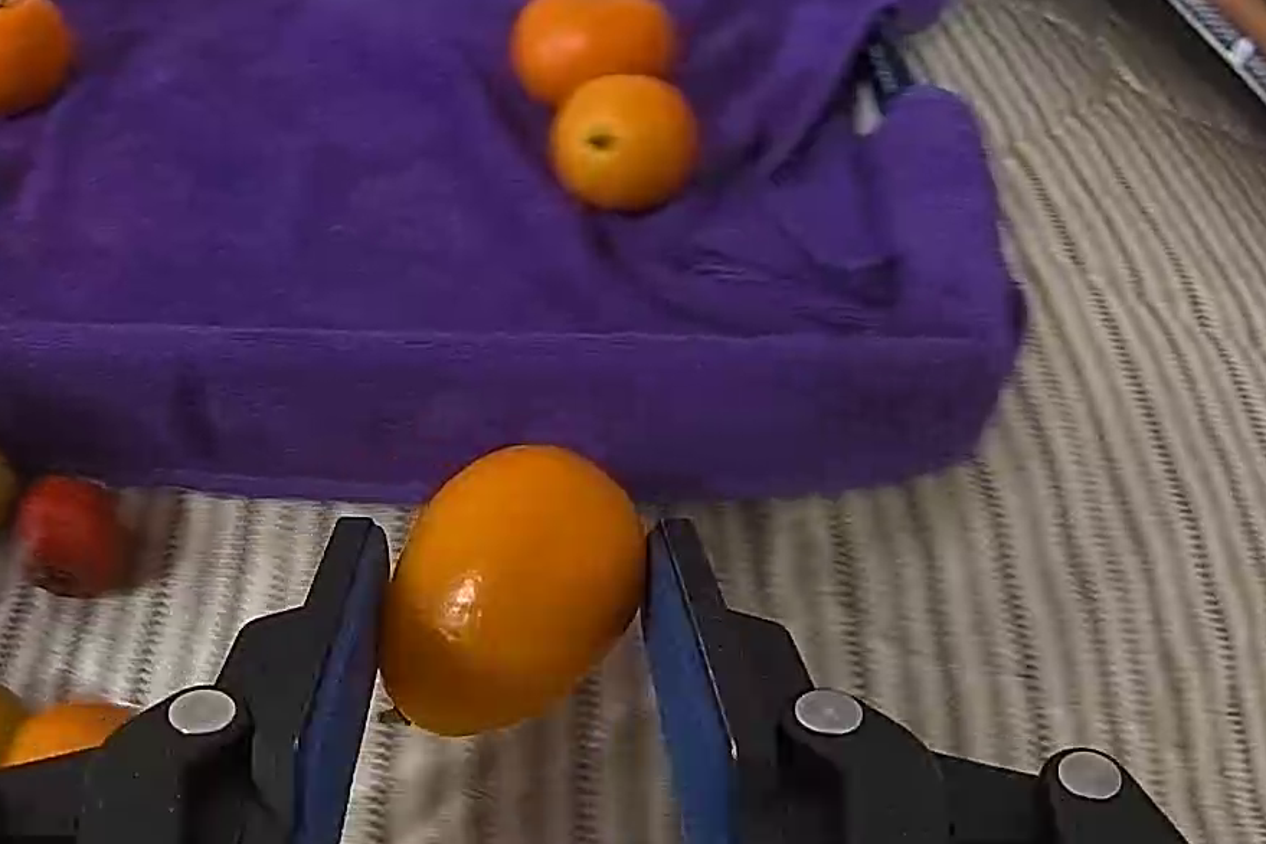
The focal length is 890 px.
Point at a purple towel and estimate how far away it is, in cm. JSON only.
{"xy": [283, 275], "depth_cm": 19.7}
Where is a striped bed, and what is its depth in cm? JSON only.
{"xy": [1217, 634], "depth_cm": 12.3}
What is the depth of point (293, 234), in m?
0.205
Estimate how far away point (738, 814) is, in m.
0.065
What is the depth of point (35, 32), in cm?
24.4
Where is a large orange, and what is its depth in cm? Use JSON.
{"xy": [512, 588], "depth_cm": 9.9}
